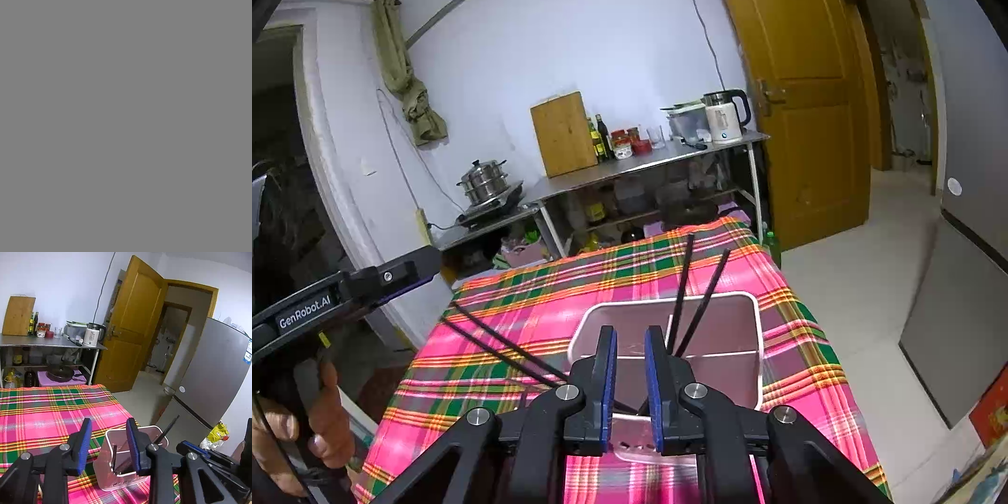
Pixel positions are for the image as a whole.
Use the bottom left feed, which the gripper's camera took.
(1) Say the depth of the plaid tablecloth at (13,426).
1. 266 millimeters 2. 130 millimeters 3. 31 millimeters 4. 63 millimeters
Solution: 1
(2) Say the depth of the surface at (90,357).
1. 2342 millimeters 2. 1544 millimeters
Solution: 2
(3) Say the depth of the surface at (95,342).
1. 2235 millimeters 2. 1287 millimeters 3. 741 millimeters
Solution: 2
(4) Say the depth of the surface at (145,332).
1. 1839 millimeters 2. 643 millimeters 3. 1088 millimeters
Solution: 1
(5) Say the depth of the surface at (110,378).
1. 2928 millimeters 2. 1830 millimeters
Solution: 2
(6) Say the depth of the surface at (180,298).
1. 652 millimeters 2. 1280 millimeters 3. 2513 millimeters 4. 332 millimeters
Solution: 3
